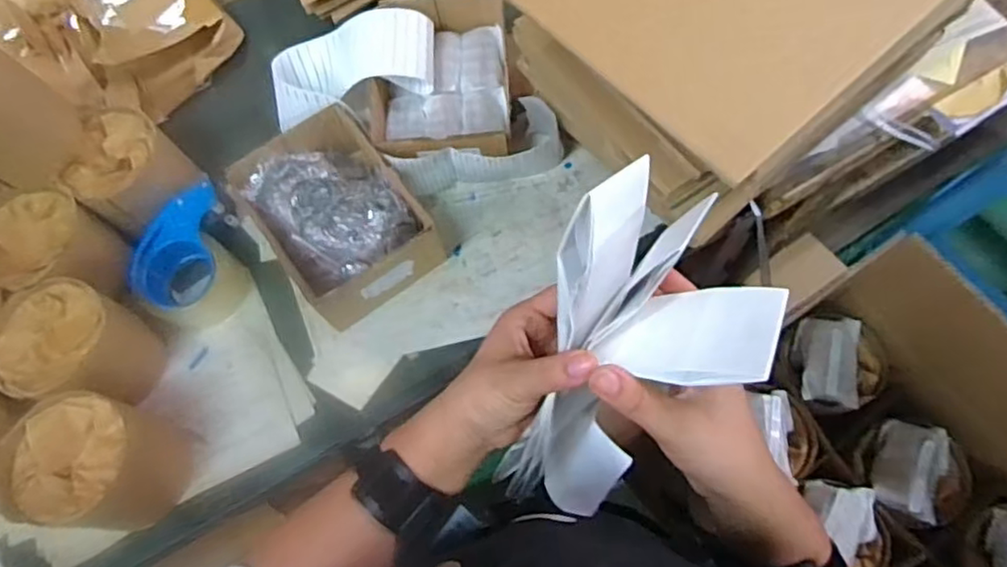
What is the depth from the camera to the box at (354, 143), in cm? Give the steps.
Edge pixels: (276, 136), (397, 294)
Real size parallel to the image plane ≈ 22.6 cm
Size in pixels = sqrt((397 - 276)^2 + (294 - 136)^2) = 199 px
Focal length ≈ 640 px
Distance from the camera = focal length * real size / size in pixels = 640 * 22.6 / 199 = 72.7 cm
